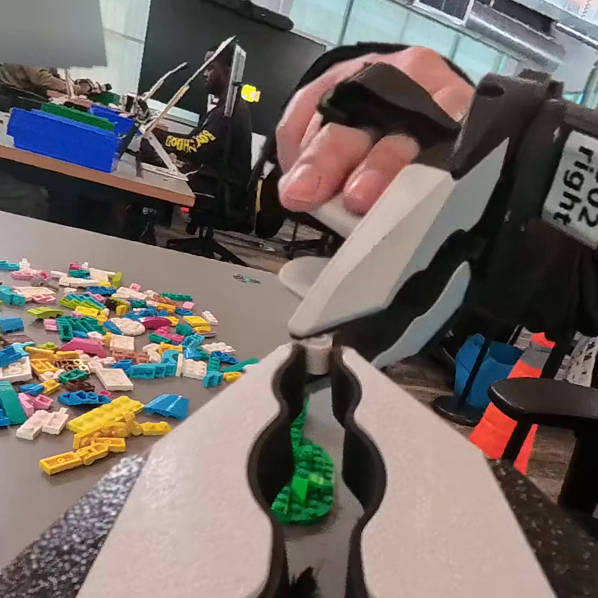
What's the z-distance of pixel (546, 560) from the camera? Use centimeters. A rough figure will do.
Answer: The camera is 7 cm from pixel (546, 560).
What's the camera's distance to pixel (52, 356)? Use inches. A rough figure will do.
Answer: Depth: 14 in.
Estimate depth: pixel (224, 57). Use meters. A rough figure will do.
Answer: Somewhere near 3.29 m.
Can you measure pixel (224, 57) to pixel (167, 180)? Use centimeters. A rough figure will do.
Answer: About 151 cm apart.
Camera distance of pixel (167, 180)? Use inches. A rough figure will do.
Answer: The depth is 81 in.
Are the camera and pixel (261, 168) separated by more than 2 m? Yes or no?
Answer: yes
